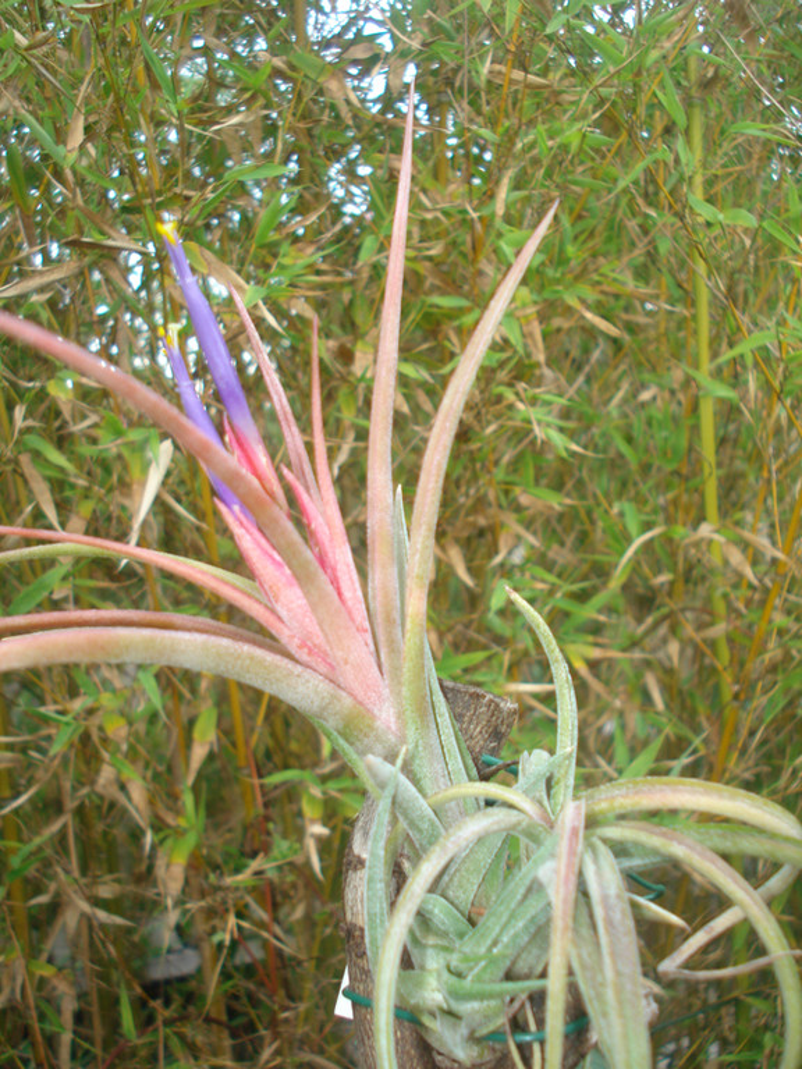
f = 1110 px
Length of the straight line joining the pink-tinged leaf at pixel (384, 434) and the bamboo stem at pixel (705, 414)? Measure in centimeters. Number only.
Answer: 21.4
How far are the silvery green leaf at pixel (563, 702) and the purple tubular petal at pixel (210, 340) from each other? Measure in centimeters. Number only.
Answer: 10.3
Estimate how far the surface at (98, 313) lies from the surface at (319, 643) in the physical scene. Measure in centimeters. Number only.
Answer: 20.0
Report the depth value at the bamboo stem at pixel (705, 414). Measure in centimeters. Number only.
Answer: 40.6
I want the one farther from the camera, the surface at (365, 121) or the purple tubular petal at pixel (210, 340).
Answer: surface at (365, 121)
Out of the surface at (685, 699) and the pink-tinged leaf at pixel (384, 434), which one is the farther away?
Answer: surface at (685, 699)
